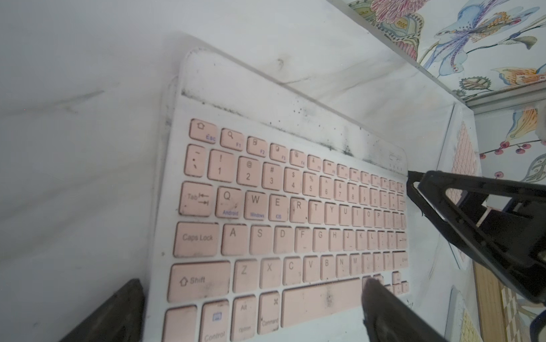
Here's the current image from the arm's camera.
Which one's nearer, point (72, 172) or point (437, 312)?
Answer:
Point (72, 172).
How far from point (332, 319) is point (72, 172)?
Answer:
16.2 centimetres.
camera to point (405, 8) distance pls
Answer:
30.1 centimetres.
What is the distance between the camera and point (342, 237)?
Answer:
16.4 centimetres.
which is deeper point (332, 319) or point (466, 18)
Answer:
Point (466, 18).
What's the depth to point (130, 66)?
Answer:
9.7 centimetres.
